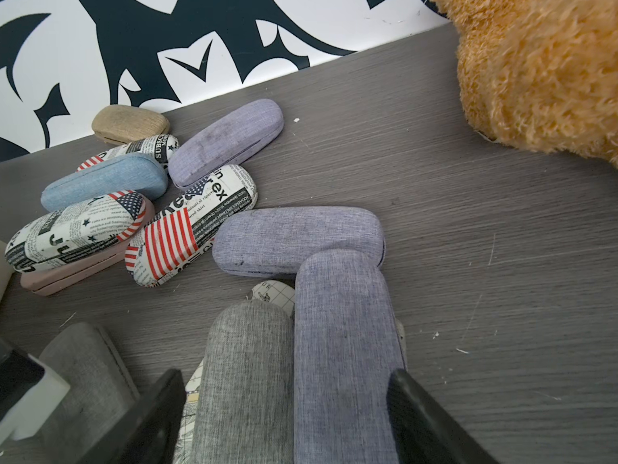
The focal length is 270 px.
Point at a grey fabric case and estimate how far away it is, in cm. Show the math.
Pixel: (240, 134)
Opposite edges: (171, 176), (281, 110)
Apparent size = √((281 - 171)² + (176 - 110)²) = 128 px
Actual size ≈ 15.4 cm
Depth = focal length · actual size / apparent size = 270 · 15.4 / 128 = 32.5 cm
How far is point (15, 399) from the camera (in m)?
0.139
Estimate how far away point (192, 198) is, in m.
0.284
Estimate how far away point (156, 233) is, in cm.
27.7
